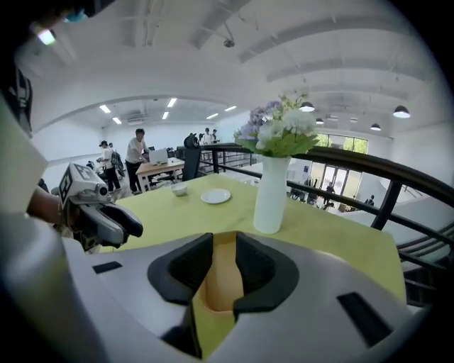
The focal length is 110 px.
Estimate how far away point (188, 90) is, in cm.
190.8
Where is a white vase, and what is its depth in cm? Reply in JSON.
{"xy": [270, 202], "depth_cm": 27.8}
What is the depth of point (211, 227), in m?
0.349
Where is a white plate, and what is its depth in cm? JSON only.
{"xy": [213, 196], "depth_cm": 55.5}
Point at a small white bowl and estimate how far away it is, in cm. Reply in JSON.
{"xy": [180, 189], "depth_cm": 56.1}
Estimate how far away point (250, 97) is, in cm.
297.1
